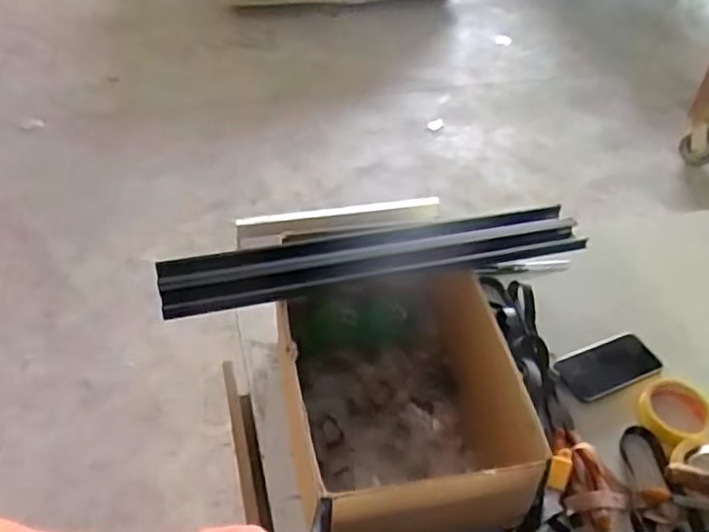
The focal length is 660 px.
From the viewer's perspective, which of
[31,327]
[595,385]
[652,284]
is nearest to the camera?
[595,385]

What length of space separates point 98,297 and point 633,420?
5.039 ft

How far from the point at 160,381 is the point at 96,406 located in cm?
17.9

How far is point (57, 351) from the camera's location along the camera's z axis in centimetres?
178.9

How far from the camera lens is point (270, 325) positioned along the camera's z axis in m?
0.943

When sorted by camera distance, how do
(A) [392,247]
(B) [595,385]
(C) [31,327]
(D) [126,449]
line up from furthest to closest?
(C) [31,327] → (D) [126,449] → (B) [595,385] → (A) [392,247]

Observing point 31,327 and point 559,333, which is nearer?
point 559,333

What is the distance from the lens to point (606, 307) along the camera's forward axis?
106.7 cm

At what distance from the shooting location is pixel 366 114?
266.7 cm

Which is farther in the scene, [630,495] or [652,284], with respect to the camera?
[652,284]

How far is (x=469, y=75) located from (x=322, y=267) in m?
2.250

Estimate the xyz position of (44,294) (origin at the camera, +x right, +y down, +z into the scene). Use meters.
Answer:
(-0.896, 0.082, 1.905)

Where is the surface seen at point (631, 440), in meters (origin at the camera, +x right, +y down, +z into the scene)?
(0.365, 0.230, 0.859)

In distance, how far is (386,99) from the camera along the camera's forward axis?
268.5cm

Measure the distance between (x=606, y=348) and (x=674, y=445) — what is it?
6.55 inches

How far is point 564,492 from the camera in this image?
79.7 centimetres

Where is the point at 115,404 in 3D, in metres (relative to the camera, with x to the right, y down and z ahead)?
(-0.616, 0.358, 1.691)

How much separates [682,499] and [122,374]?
138.3 cm

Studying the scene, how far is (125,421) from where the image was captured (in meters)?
1.665

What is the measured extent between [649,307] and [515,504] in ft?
1.788

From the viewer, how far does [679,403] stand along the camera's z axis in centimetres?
89.5

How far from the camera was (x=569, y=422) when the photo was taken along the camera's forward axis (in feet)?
2.877

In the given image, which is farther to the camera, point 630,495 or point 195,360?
point 195,360
